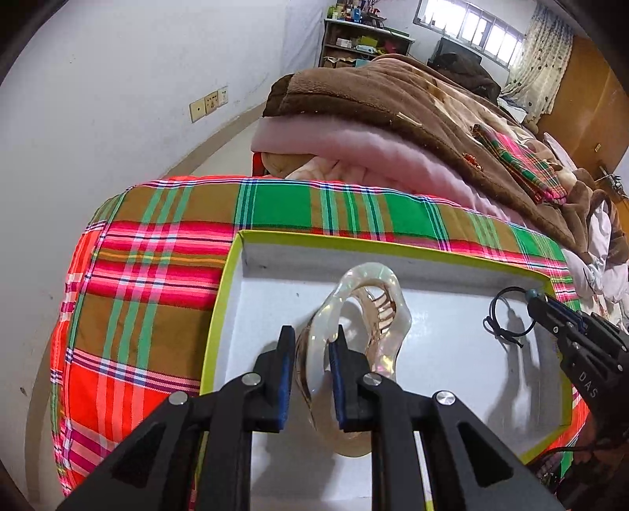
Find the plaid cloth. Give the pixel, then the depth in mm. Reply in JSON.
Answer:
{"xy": [157, 275], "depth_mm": 139}

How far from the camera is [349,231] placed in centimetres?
17.7

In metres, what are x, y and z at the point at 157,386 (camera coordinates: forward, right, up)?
(0.106, -0.087, -0.066)

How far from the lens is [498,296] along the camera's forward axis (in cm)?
16.3

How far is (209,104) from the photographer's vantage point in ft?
2.605

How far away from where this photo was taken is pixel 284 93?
300 millimetres

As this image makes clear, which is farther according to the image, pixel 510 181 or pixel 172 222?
pixel 510 181

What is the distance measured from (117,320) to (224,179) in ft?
0.469

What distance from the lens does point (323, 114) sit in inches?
11.56

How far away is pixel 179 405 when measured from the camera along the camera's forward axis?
6.0 cm

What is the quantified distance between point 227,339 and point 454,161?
38.5 centimetres

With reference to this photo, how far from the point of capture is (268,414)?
6.7 centimetres

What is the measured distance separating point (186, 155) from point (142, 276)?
937 millimetres

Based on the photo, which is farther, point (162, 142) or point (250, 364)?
point (162, 142)

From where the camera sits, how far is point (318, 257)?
144 millimetres

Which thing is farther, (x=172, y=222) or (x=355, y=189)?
(x=355, y=189)

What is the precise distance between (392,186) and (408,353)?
0.909ft

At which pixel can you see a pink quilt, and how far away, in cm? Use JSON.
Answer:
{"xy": [354, 149], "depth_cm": 30.2}

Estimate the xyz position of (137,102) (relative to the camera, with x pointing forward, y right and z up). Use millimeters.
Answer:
(471, -544, 530)
